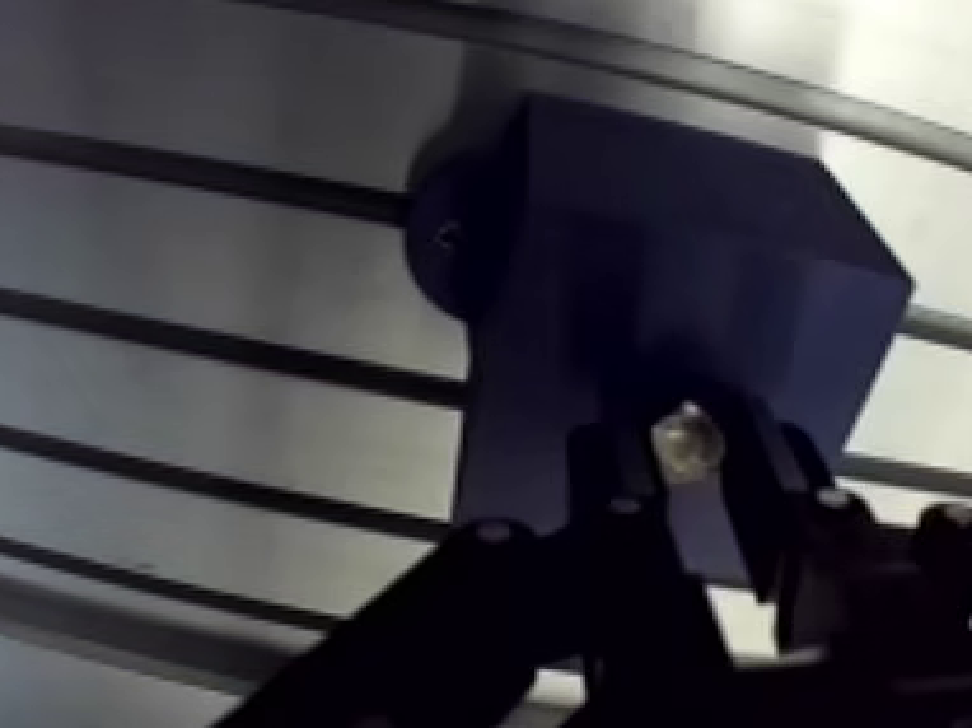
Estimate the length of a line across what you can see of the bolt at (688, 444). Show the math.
Physical size ≈ 1.5 cm
Opposite edges: (682, 403), (694, 481)
Size in pixels = √((694 - 682)² + (481 - 403)²) = 79 px
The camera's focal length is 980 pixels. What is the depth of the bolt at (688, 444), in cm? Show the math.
Depth = focal length × physical size / size in pixels = 980 × 1.5 / 79 = 18.6 cm
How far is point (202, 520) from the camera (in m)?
0.293
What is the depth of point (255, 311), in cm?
25.6
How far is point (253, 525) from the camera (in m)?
0.293
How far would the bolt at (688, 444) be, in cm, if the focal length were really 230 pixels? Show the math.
Depth = focal length × physical size / size in pixels = 230 × 1.5 / 79 = 4.4 cm
